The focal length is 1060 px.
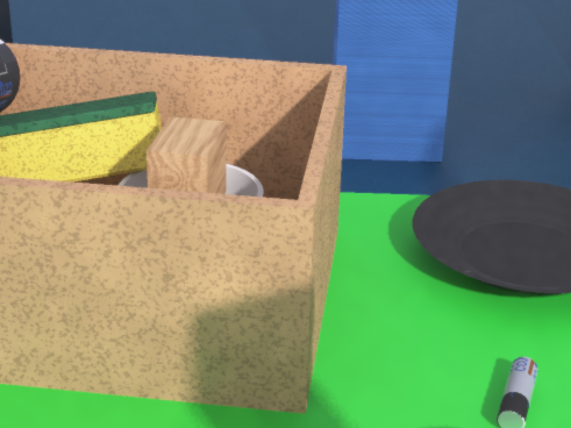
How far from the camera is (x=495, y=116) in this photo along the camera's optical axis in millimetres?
2883

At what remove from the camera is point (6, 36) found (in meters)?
2.333

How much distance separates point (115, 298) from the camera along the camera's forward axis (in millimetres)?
535

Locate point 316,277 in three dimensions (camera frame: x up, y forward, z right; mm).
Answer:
(-33, 557, 16)

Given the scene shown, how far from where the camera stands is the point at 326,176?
566mm

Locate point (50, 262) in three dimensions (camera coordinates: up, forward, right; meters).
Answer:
(-0.024, 0.530, -0.117)

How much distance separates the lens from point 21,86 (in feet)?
2.297

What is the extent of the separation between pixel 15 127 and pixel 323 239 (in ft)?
0.610

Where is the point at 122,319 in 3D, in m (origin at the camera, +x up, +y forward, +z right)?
(-0.054, 0.541, -0.083)

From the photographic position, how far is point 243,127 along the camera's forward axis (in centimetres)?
69.3

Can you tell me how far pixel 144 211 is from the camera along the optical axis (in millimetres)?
510

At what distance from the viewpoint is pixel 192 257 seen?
0.519 metres

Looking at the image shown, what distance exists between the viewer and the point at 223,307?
1.738 feet
